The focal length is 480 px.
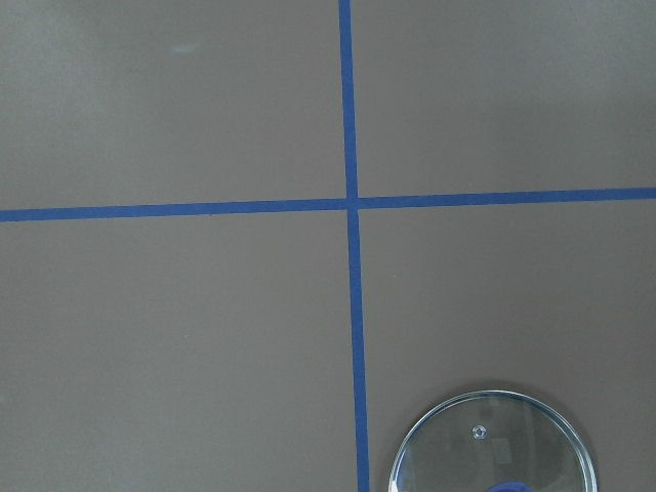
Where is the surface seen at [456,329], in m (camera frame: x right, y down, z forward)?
(0.112, 0.071, 0.413)

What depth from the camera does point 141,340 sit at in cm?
41.4

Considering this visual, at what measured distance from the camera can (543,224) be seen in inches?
16.43

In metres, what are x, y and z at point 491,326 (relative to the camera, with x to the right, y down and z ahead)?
(0.142, 0.068, 0.413)

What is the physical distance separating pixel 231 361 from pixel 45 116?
10.81 inches

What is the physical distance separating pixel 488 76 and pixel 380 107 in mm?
100

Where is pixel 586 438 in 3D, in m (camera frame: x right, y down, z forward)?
(0.223, 0.164, 0.408)

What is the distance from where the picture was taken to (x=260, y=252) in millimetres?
418

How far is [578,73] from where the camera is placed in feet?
1.39

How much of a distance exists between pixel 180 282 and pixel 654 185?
42.6 cm

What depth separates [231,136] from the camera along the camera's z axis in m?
0.42

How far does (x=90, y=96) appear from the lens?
425 millimetres

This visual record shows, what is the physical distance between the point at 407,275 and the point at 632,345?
205 millimetres

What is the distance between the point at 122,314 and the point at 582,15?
0.49 metres

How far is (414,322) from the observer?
1.358 feet

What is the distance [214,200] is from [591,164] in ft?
1.10

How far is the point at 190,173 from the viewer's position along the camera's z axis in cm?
42.1

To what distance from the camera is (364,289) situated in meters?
0.42
